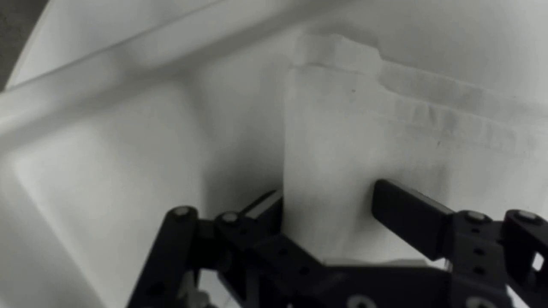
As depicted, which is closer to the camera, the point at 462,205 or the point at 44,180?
the point at 44,180

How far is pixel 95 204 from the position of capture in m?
0.144

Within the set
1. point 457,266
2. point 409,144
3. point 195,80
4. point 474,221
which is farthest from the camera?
point 409,144

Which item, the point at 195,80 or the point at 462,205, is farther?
the point at 462,205

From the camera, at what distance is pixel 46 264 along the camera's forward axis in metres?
0.141

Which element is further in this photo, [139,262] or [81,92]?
[139,262]

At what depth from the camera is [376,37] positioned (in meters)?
0.152

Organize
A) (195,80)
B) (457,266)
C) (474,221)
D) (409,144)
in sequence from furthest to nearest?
(409,144)
(195,80)
(474,221)
(457,266)

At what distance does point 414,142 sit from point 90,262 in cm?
17.1

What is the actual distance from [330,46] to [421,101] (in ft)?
0.184

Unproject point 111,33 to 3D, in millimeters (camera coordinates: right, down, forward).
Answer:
(-68, -51, 130)

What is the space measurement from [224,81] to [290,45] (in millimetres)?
35

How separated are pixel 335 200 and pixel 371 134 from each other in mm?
38

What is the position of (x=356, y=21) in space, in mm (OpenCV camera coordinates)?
(38, -63, 148)

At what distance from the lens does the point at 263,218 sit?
0.387ft

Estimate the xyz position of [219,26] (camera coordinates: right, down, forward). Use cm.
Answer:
(-2.4, -5.6, 13.6)

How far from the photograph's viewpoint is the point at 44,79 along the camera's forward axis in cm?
12.7

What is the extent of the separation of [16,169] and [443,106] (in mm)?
200

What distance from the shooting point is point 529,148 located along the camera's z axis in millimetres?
173

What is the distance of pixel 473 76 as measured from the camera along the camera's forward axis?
0.165 meters

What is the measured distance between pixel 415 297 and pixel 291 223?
7.7 cm

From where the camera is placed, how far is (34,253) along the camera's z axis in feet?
0.454

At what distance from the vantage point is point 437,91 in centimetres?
16.0
